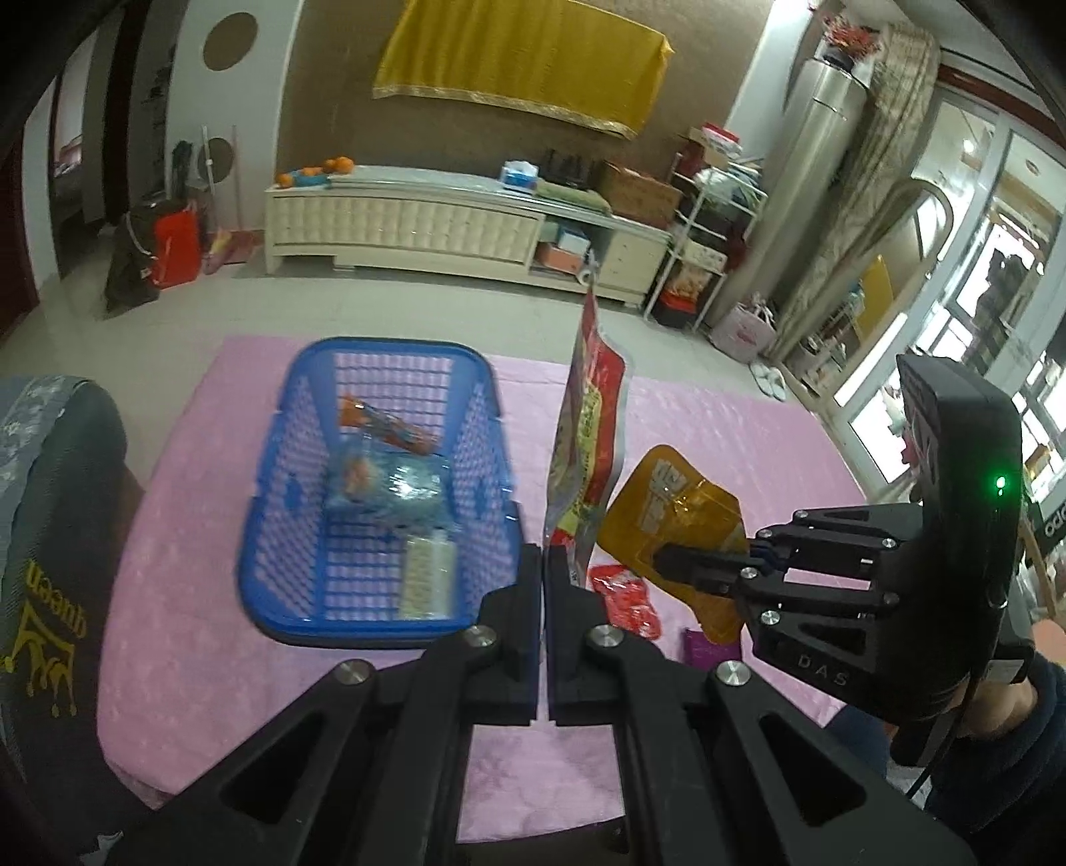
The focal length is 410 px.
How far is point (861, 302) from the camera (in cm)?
195.4
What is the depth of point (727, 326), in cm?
175.1
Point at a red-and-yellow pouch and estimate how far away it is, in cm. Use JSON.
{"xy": [587, 432], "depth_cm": 12.6}
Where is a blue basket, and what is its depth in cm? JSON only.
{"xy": [292, 599], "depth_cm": 22.4}
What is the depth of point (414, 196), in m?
1.229
